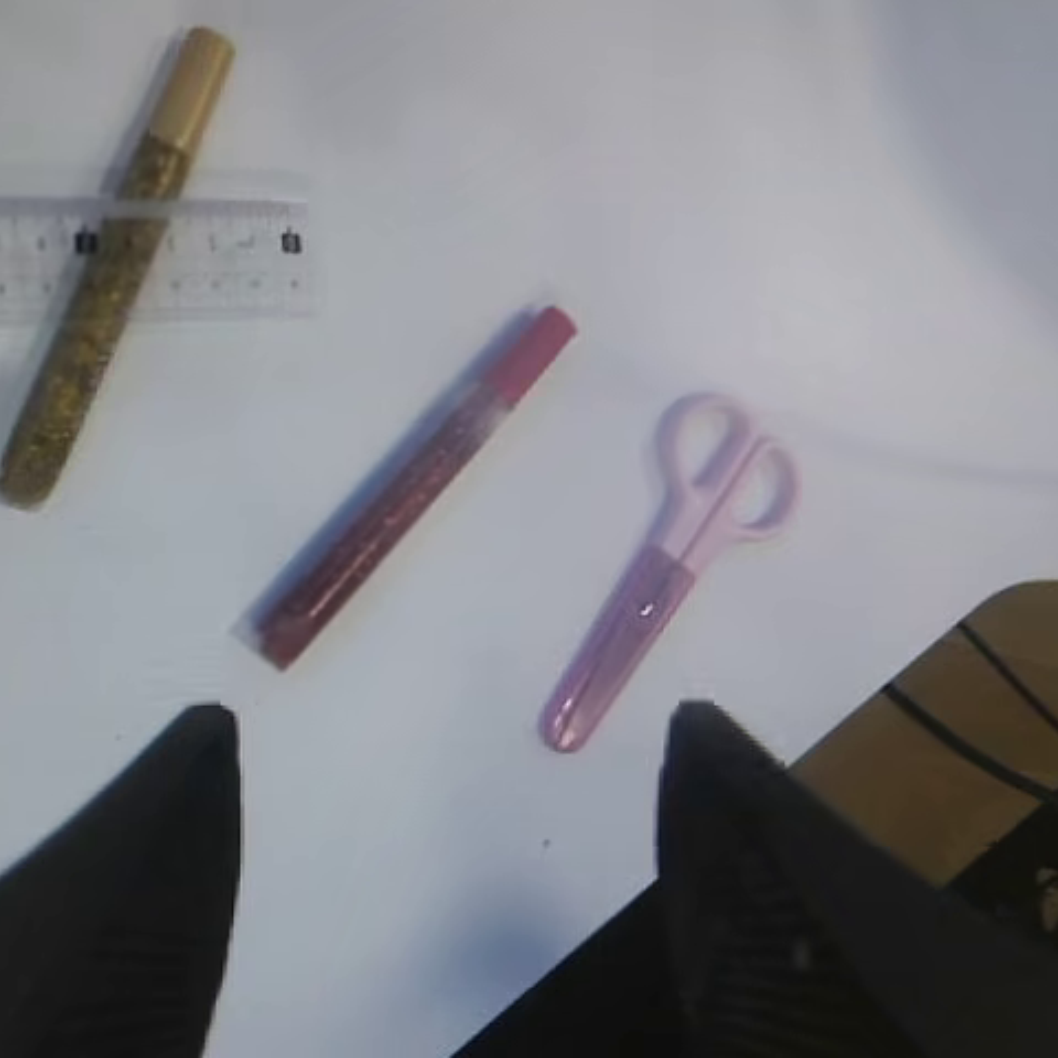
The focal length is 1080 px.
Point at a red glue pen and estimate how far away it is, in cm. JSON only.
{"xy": [413, 486], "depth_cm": 29.7}
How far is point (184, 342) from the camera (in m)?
0.283
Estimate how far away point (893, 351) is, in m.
0.364
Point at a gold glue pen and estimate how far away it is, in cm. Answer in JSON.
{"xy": [111, 265], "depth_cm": 26.5}
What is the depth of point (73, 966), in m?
0.071
